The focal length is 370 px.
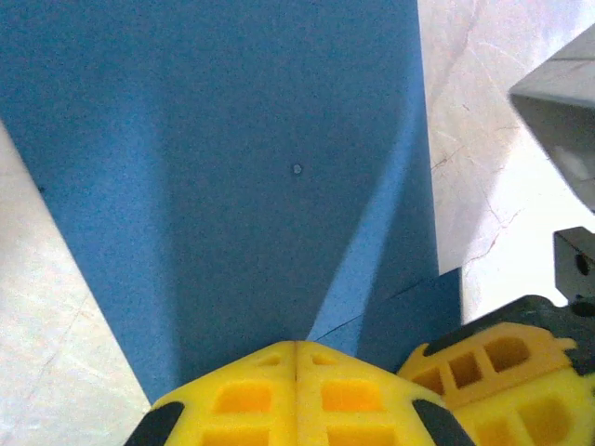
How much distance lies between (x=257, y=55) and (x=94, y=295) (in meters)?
0.059

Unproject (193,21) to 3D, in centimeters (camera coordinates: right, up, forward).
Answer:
(-1.9, 4.0, 7.1)

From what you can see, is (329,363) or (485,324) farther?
(485,324)

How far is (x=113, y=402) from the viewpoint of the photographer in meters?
0.070

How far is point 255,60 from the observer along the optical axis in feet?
0.262

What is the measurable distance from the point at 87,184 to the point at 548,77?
0.301 ft

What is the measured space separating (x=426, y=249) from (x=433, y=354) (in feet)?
0.116

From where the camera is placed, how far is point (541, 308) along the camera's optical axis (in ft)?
0.331

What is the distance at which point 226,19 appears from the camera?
0.075m

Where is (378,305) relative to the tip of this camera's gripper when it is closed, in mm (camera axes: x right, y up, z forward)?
(26, 10, 22)

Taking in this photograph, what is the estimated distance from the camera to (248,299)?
8.6 centimetres

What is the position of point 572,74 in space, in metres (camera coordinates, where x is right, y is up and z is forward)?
(0.053, 0.028, 0.068)

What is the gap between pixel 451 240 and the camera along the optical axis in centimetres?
13.7

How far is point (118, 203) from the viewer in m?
0.067

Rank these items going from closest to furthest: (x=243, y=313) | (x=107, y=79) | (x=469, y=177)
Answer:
1. (x=107, y=79)
2. (x=243, y=313)
3. (x=469, y=177)

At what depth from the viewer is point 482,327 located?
4.22 inches

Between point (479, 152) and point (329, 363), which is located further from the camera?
point (479, 152)

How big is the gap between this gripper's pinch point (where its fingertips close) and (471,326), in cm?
5.7

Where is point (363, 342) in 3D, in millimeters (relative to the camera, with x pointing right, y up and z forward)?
(22, -36, 112)

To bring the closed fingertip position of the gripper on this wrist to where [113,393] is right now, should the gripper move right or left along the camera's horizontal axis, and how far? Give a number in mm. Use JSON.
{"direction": "left", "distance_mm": 35}

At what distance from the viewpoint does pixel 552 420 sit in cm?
8.1

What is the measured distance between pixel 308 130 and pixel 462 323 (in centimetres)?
10.8

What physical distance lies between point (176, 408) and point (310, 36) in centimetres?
8.5

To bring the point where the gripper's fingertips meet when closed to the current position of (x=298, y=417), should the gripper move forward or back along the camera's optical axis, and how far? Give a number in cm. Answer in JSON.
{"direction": "back", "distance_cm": 3.4}

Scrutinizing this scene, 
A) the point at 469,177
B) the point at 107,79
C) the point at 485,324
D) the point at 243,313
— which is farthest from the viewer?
the point at 469,177

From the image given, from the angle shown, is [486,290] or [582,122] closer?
[582,122]
